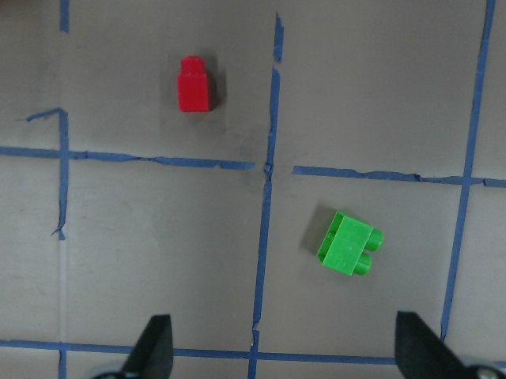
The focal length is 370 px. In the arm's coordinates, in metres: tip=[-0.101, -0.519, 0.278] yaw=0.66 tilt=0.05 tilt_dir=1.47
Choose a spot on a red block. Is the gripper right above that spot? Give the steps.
Red block: at (192, 79)
Spot straight below the gripper: (257, 220)
Gap right in the picture ≈ -0.066 m
Gap up in the picture ≈ 0.159 m
Picture right, in the arm's axes = (cos(yaw), sin(yaw)) = (cos(0.66), sin(0.66)) = (0.790, 0.613)
Picture up, in the arm's axes = (-sin(yaw), cos(yaw)) = (-0.613, 0.790)
Move = gap right × picture right + gap up × picture up = -0.066 × (0.790, 0.613) + 0.159 × (-0.613, 0.790) = (-0.150, 0.085) m
Target = tip + move = (-0.101, -0.519) + (-0.150, 0.085) = (-0.251, -0.434) m
Length of the move = √((-0.150)² + 0.085²) = 0.172 m
Lined up (within 0.02 m)? 0.172 ≥ 0.02, so no
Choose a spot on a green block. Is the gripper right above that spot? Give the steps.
Green block: at (350, 236)
Spot straight below the gripper: (257, 220)
Gap right in the picture ≈ 0.105 m
Gap up in the picture ≈ -0.017 m
Picture right, in the arm's axes = (cos(yaw), sin(yaw)) = (cos(0.66), sin(0.66)) = (0.790, 0.613)
Picture up, in the arm's axes = (-sin(yaw), cos(yaw)) = (-0.613, 0.790)
Move = gap right × picture right + gap up × picture up = 0.105 × (0.790, 0.613) + (-0.017) × (-0.613, 0.790) = (0.093, 0.051) m
Target = tip + move = (-0.101, -0.519) + (0.093, 0.051) = (-0.008, -0.468) m
Length of the move = √(0.093² + 0.051²) = 0.106 m
Lined up (within 0.02 m)? 0.106 ≥ 0.02, so no
